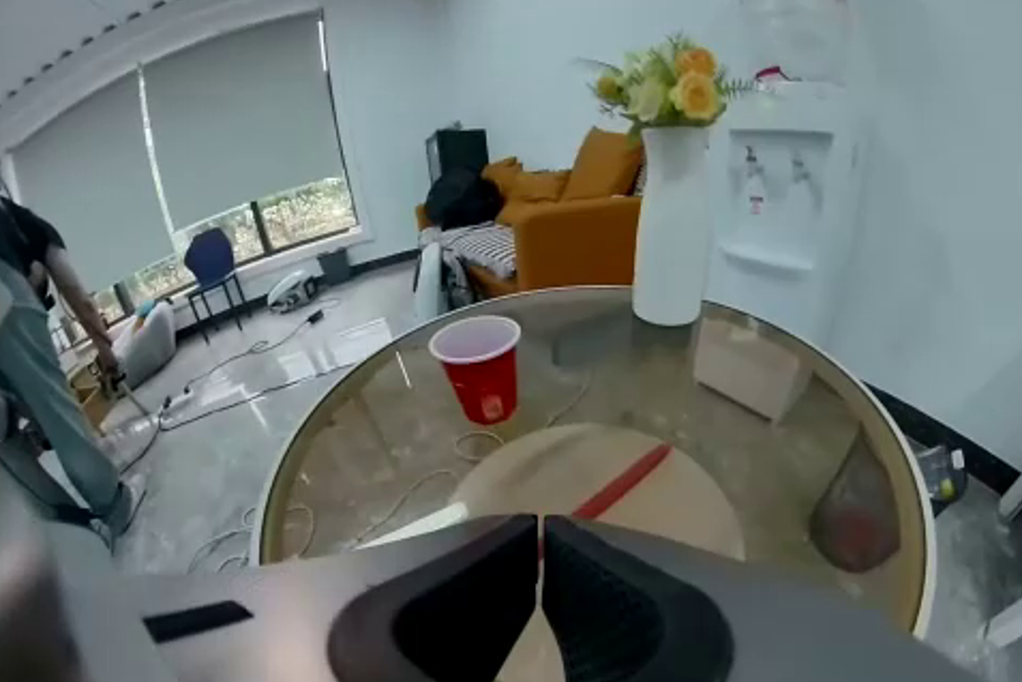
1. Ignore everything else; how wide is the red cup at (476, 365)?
5.4 cm.
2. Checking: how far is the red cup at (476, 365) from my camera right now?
23.6 cm.
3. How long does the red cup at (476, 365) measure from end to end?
8.9 cm.
